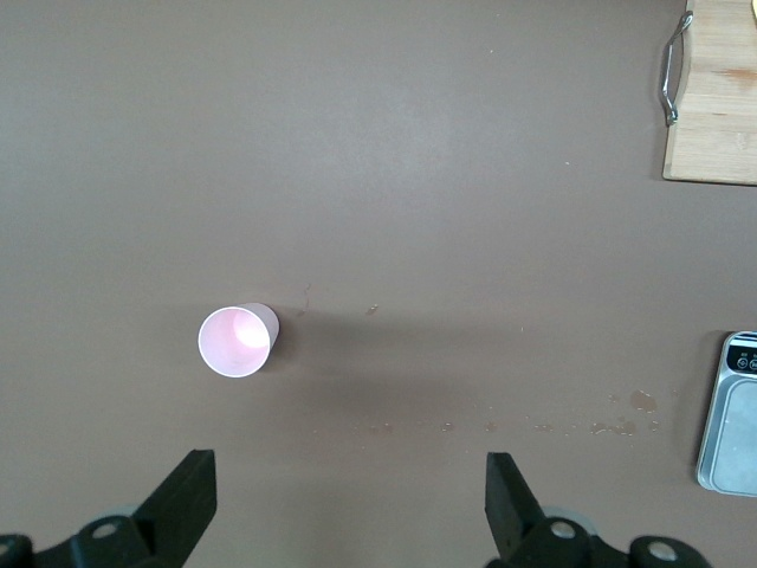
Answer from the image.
Q1. How far back from the lens is the cup @ <238, 336> (centimeters)? Roughly is fine. Number only.
A1. 56

Q2. For my lab report, what is the width of the cup @ <238, 336> (centimeters)? Roughly is fine. Number only.
A2. 8

